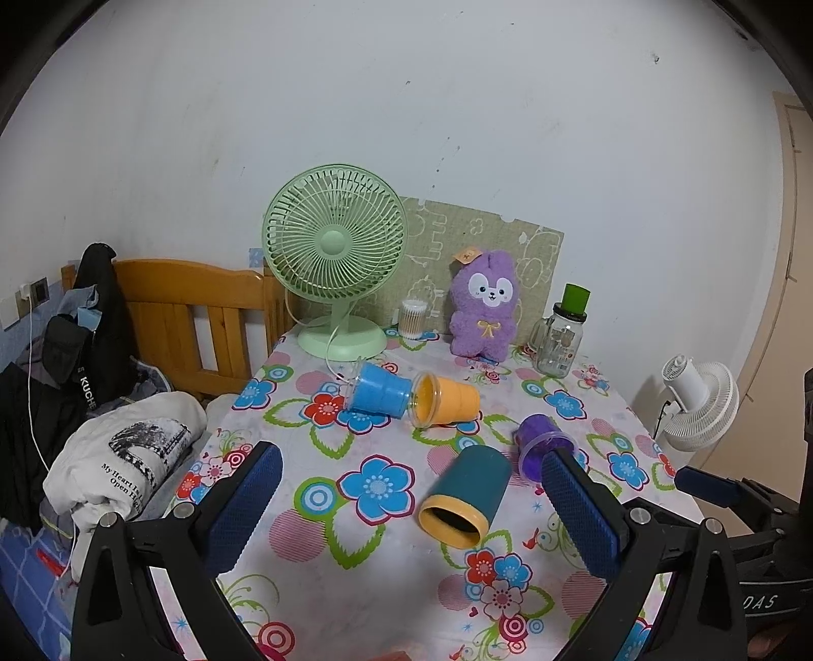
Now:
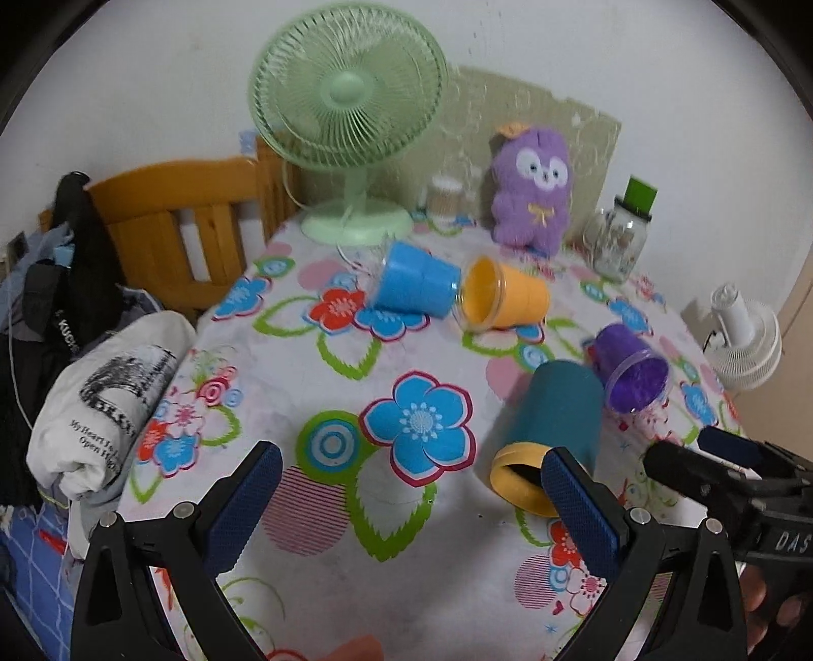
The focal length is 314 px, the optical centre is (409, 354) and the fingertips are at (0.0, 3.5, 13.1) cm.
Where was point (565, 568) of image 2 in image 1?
[479, 585]
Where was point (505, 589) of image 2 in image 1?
[431, 595]
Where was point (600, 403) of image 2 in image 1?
[508, 476]
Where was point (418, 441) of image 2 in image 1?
[375, 499]
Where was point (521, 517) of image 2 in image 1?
[444, 549]
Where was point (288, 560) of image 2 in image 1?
[283, 564]
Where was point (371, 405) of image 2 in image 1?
[345, 475]
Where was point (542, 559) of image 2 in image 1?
[460, 577]
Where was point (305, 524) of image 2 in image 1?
[298, 543]
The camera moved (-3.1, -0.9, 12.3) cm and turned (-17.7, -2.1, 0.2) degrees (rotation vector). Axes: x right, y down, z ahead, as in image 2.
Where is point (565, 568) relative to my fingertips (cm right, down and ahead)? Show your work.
Match in image 1: (479, 585)
Lens distortion: noticeable, but triangulation still works here
With the camera's turn undone = (479, 585) rotated by (17.7, 2.1, -0.2) degrees = (480, 461)
Disparity in y = 461 - 568 = -107 px
Pixels from centre = 461 - 354 = 107 px
Depth = (focal length · move down - pixels from centre · move ahead) / disparity = (314 · (-0.9) - 107 · 12.3) / (-107) = (-282.6 - 1316.1) / (-107) = -1598.7 / (-107) = 14.9 cm
Right of the camera ≈ 10.1 cm
Down from the camera ≈ 13.8 cm
Offset = (right, down, depth) - fingertips = (10.1, 13.8, 14.9) - (0.0, 3.5, 13.1) = (10.1, 10.3, 1.8) cm
Between the fingers? no
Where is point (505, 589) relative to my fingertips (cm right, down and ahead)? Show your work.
Match in image 1: (431, 595)
Lens distortion: noticeable, but triangulation still works here
With the camera's turn undone = (431, 595) rotated by (17.7, 2.1, -0.2) degrees = (439, 467)
Disparity in y = 467 - 589 = -122 px
Pixels from centre = 467 - 354 = 113 px
Depth = (focal length · move down - pixels from centre · move ahead) / disparity = (314 · (-0.9) - 113 · 12.3) / (-122) = (-282.6 - 1389.9) / (-122) = -1672.5 / (-122) = 13.7 cm
Right of the camera ≈ 5.6 cm
Down from the camera ≈ 13.6 cm
Offset = (right, down, depth) - fingertips = (5.6, 13.6, 13.7) - (0.0, 3.5, 13.1) = (5.6, 10.1, 0.6) cm
Between the fingers? no
